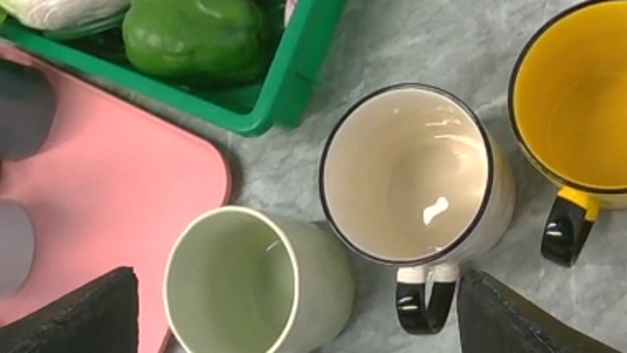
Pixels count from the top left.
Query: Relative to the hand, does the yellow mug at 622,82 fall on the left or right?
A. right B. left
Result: A
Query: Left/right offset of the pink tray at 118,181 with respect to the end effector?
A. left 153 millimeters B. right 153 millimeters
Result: A
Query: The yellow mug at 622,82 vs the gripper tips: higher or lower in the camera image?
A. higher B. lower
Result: A
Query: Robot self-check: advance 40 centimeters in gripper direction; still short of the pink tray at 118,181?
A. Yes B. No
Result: B
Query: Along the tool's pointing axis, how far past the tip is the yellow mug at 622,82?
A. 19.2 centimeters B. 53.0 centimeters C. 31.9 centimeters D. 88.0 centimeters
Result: A
